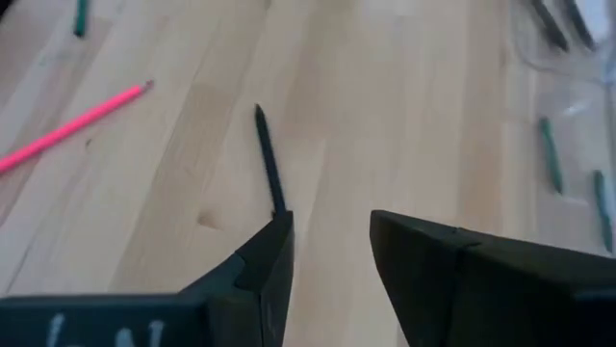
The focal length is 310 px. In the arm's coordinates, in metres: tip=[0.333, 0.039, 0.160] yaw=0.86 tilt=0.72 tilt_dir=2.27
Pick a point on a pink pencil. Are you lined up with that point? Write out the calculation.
Pink pencil: at (20, 155)
Spot straight below the gripper: (293, 262)
Offset right in the image ≈ -0.230 m
Offset up in the image ≈ 0.082 m
Image right, in the arm's axes = (cos(yaw), sin(yaw)) = (cos(0.86), sin(0.86)) = (0.652, 0.758)
Image up, in the arm's axes = (-sin(yaw), cos(yaw)) = (-0.758, 0.652)
Move = offset right × image right + offset up × image up = -0.230 × (0.652, 0.758) + 0.082 × (-0.758, 0.652) = (-0.212, -0.121) m
Target = tip + move = (0.333, 0.039) + (-0.212, -0.121) = (0.121, -0.082) m
Length of the move = √((-0.212)² + (-0.121)²) = 0.244 m
Lined up (within 0.02 m)? 0.244 ≥ 0.02, so no
